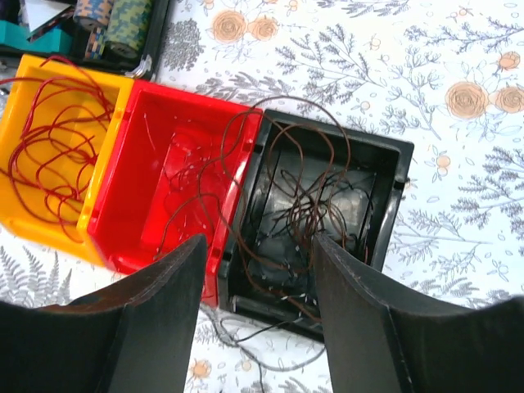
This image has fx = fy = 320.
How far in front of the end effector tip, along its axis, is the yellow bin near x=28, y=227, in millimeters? Approximately 103 millimeters.
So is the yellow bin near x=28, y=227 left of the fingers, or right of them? left
